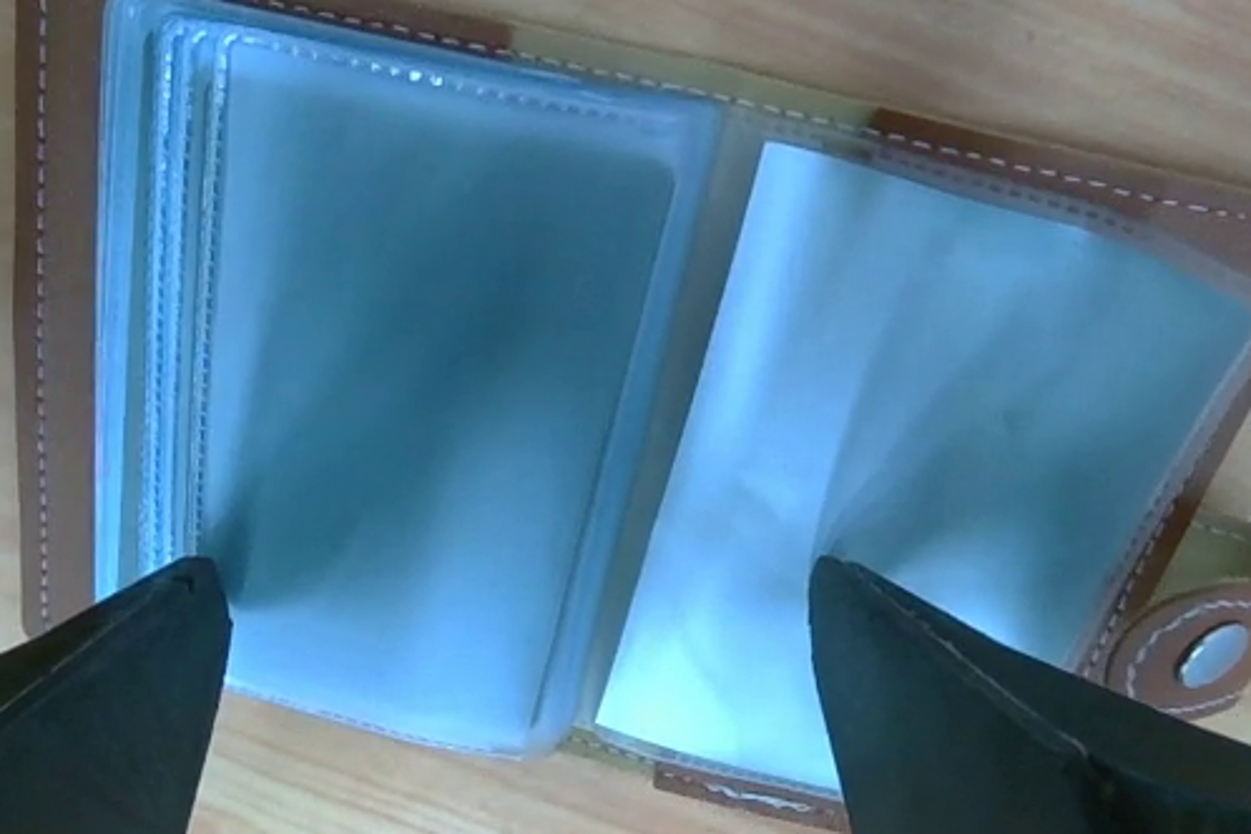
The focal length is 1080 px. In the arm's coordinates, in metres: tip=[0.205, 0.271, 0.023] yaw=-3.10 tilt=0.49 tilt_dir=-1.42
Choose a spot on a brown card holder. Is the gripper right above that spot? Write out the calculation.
Brown card holder: at (486, 285)
Going straight down, the gripper lands at: (483, 576)
Error right in the picture ≈ 0.002 m
Error up in the picture ≈ 0.042 m
Picture right, in the arm's axes = (cos(yaw), sin(yaw)) = (cos(-3.10), sin(-3.10)) = (-0.999, -0.042)
Picture up, in the arm's axes = (-sin(yaw), cos(yaw)) = (0.042, -0.999)
Move = error right * picture right + error up * picture up = 0.002 * (-0.999, -0.042) + 0.042 * (0.042, -0.999) = (0.000, -0.042) m
New position = tip + move = (0.205, 0.271) + (0.000, -0.042) = (0.205, 0.229) m
Distance to move = sqrt(0.000^2 + (-0.042)^2) = 0.042 m
Lined up (within 0.02 m)? 0.042 >= 0.02, so no
